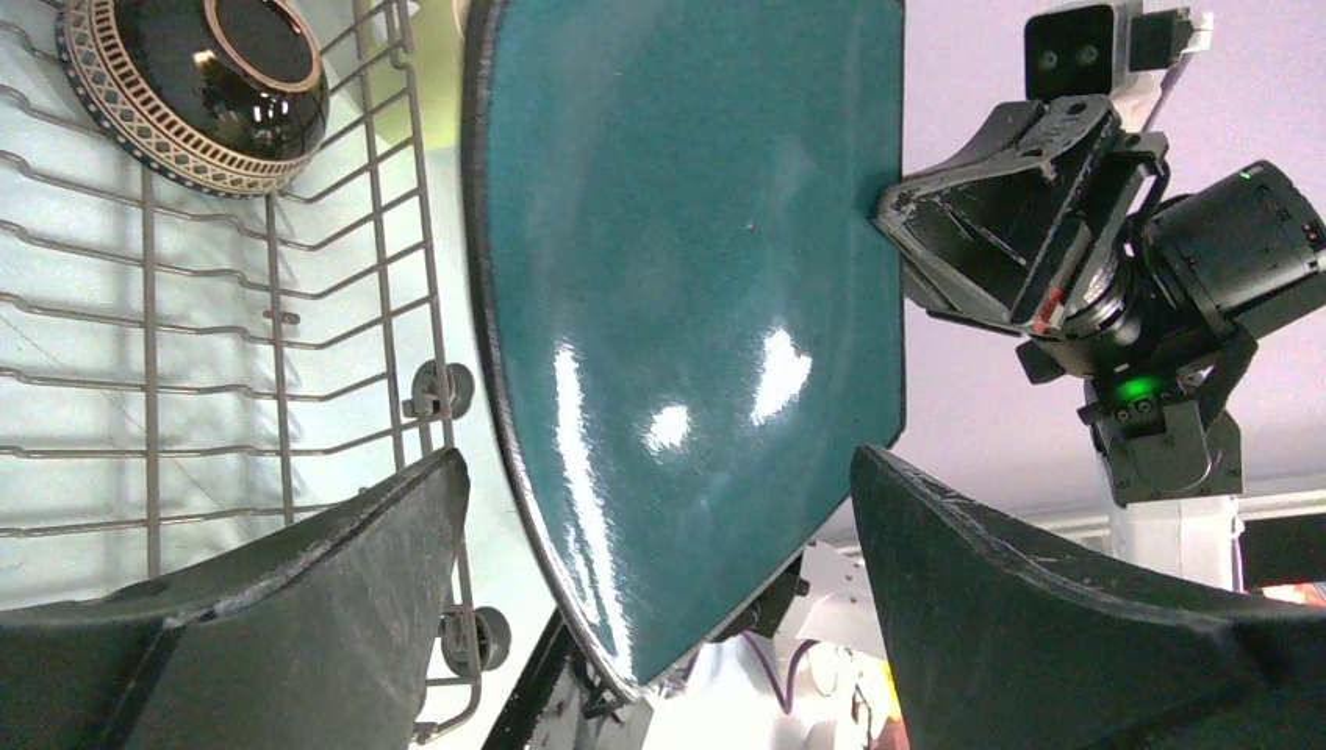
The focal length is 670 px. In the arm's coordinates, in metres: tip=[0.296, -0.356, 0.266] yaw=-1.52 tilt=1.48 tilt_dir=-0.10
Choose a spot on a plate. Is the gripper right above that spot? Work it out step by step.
Plate: pixel (688, 282)
Where the gripper would land: (621, 464)
Gap right in the picture ≈ -0.003 m
Gap up in the picture ≈ 0.042 m
Picture right, in the arm's axes = (cos(yaw), sin(yaw)) = (cos(-1.52), sin(-1.52)) = (0.051, -0.999)
Picture up, in the arm's axes = (-sin(yaw), cos(yaw)) = (0.999, 0.051)
Move = gap right · picture right + gap up · picture up = -0.003 · (0.051, -0.999) + 0.042 · (0.999, 0.051) = (0.042, 0.005) m
Goal = tip + move = (0.296, -0.356) + (0.042, 0.005) = (0.338, -0.351) m
Length of the move = √(0.042² + 0.005²) = 0.042 m
Lined up (within 0.02 m)? 0.042 ≥ 0.02, so no
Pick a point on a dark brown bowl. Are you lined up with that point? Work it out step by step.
Dark brown bowl: pixel (196, 78)
Where the gripper would land: (621, 464)
Gap right in the picture ≈ -0.061 m
Gap up in the picture ≈ 0.197 m
Picture right, in the arm's axes = (cos(yaw), sin(yaw)) = (cos(-1.52), sin(-1.52)) = (0.051, -0.999)
Picture up, in the arm's axes = (-sin(yaw), cos(yaw)) = (0.999, 0.051)
Move = gap right · picture right + gap up · picture up = -0.061 · (0.051, -0.999) + 0.197 · (0.999, 0.051) = (0.194, 0.071) m
Goal = tip + move = (0.296, -0.356) + (0.194, 0.071) = (0.490, -0.285) m
Length of the move = √(0.194² + 0.071²) = 0.207 m
Lined up (within 0.02 m)? 0.207 ≥ 0.02, so no
